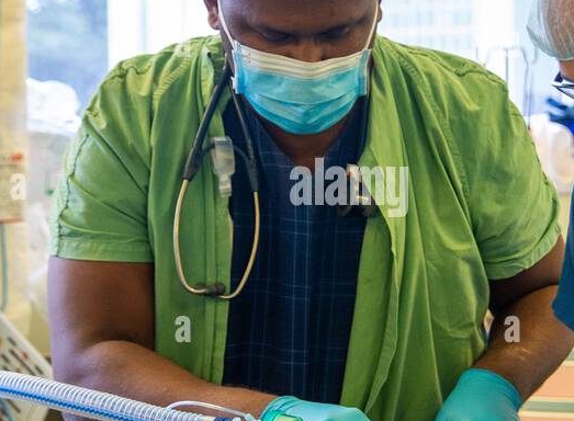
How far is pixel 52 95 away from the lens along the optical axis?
3.77 meters

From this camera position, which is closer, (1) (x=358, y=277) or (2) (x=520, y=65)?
(1) (x=358, y=277)

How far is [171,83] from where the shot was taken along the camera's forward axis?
1836mm

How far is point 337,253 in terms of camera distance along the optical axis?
176 cm

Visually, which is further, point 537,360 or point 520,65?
point 520,65

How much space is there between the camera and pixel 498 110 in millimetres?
1878

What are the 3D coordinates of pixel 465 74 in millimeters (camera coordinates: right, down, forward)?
(281, -215, 1932)

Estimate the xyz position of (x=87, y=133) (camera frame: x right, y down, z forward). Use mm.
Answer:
(-290, -112, 1814)

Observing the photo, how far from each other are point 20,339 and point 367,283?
1.75 meters

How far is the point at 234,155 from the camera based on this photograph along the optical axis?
1777 millimetres

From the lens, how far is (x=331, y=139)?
182 centimetres

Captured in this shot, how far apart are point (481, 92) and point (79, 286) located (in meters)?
0.67

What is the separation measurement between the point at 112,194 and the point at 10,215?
178 centimetres

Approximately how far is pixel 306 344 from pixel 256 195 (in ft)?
0.74

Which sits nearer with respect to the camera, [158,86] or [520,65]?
[158,86]

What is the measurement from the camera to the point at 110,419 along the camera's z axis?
1477 mm

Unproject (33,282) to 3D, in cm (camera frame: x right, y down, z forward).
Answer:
(-73, 21, 358)

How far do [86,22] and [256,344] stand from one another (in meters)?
2.31

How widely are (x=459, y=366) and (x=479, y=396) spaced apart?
0.13 meters

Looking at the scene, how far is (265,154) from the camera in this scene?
1810 mm

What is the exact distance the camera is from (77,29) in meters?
3.86
